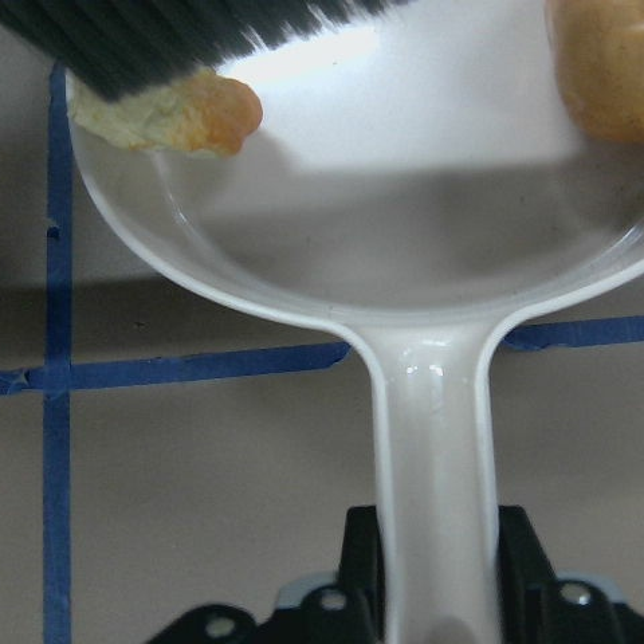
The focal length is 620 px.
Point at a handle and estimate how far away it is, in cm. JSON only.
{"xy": [430, 372], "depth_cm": 15.7}
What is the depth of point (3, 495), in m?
0.231
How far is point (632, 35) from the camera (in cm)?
18.6
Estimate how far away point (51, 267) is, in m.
0.246
